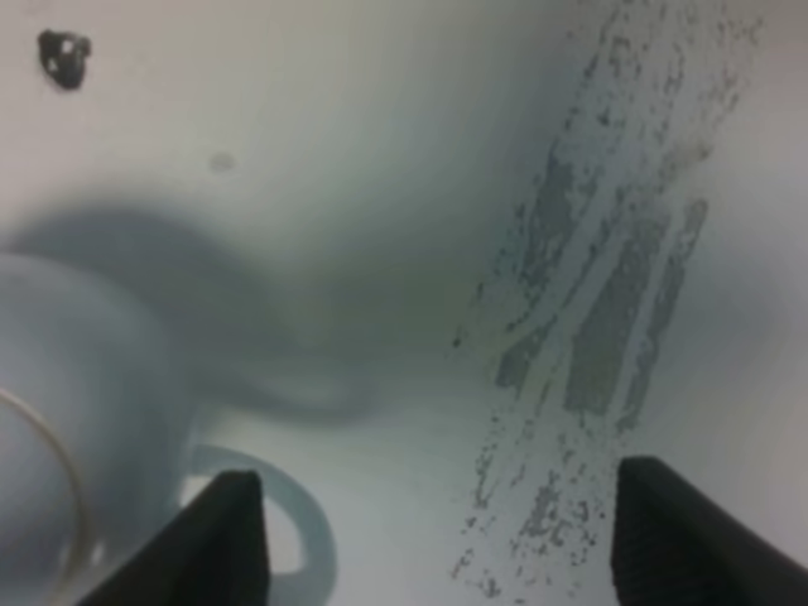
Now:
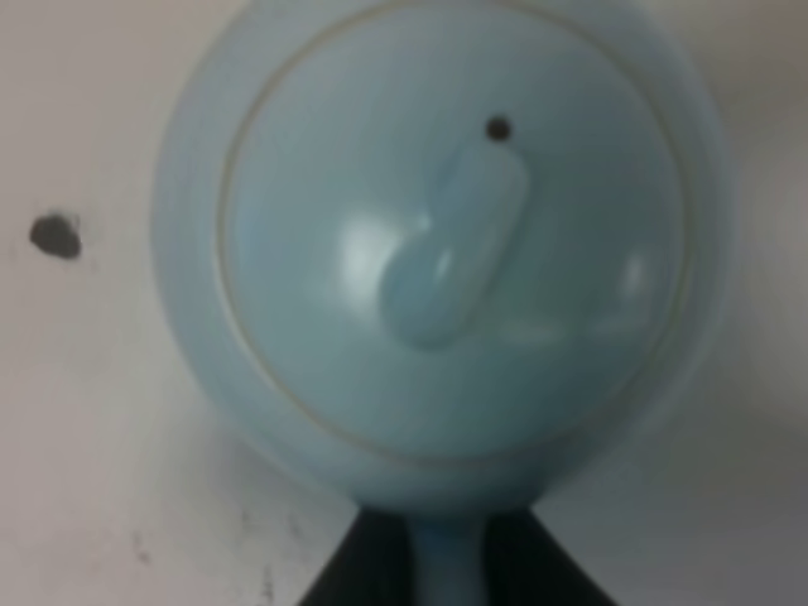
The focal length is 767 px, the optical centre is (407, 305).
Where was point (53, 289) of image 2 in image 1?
out of view
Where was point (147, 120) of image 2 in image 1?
out of view
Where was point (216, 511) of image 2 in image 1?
out of view
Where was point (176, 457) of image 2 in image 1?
out of view
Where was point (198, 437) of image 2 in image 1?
out of view
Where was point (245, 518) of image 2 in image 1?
out of view
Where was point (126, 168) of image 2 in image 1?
out of view
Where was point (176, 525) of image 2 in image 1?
out of view
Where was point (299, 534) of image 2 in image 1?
out of view
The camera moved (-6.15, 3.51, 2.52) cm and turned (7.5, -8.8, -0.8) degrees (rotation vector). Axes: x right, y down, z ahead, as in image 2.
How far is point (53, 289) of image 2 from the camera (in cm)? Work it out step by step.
Match in image 1: out of view, so can't triangulate
Depth ≈ 16.4 cm
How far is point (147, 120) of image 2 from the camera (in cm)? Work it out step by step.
Match in image 1: out of view, so can't triangulate
Depth ≈ 16.1 cm
